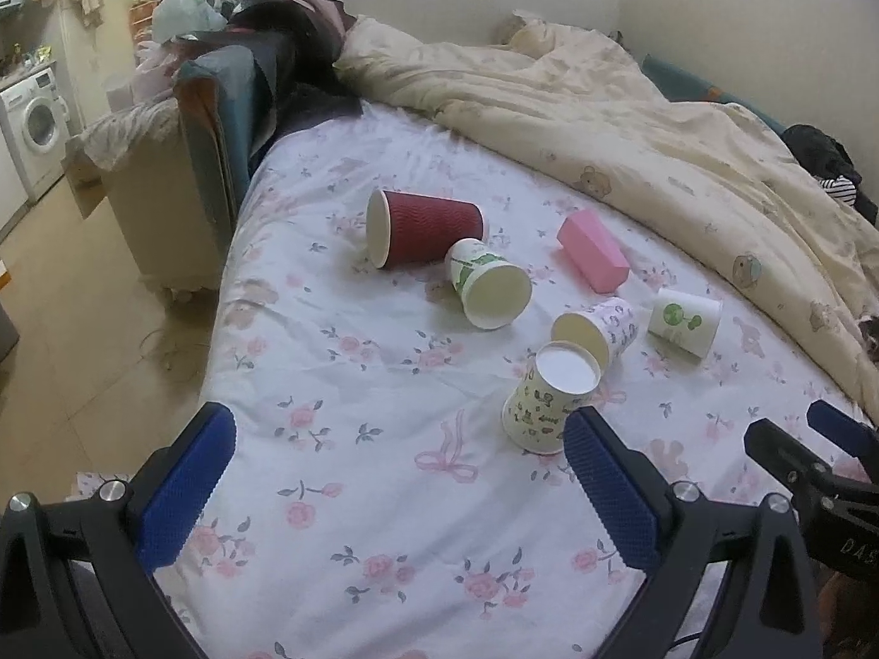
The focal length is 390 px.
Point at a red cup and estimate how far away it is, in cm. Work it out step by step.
Location: (408, 228)
Endpoints: (426, 195), (426, 261)
Size in the image = 261 - 195 = 66 px
True size ≈ 7.2 cm
Distance from the camera = focal length · true size / size in the image = 390 · 7.2 / 66 = 42.5 cm
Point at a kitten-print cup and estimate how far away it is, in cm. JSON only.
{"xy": [562, 377], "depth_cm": 25.5}
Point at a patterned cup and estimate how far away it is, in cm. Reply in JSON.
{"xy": [604, 328], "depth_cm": 29.9}
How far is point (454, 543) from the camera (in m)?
0.221
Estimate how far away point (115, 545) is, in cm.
4.7
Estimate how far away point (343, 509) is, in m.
0.233
